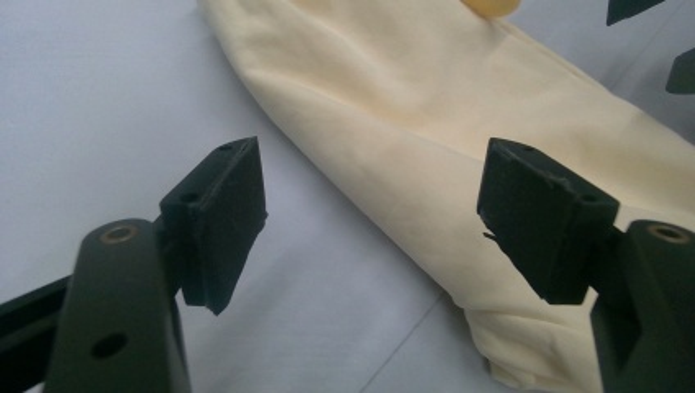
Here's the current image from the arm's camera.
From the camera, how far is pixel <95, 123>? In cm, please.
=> Depth: 15.9 cm.
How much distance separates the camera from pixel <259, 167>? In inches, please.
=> Roughly 4.3 in.
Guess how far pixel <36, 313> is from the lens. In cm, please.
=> Pixel <36, 313> sits about 6.6 cm away.
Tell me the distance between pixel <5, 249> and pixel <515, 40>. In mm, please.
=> It's about 258 mm.
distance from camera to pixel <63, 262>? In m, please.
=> Its depth is about 0.131 m.
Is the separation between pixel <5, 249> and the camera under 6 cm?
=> no
